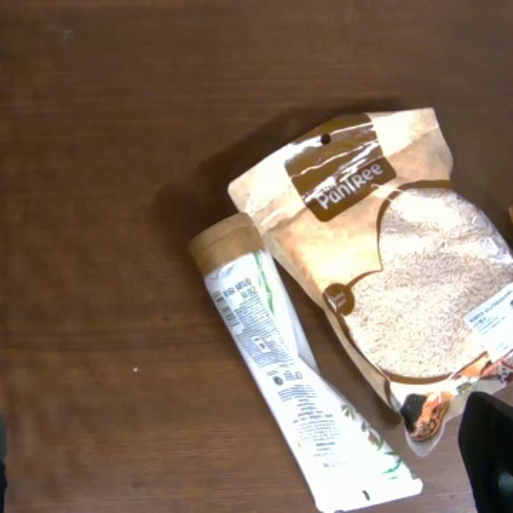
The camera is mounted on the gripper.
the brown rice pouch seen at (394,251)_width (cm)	13.1
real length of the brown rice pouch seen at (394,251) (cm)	22.4
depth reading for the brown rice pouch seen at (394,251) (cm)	33.0
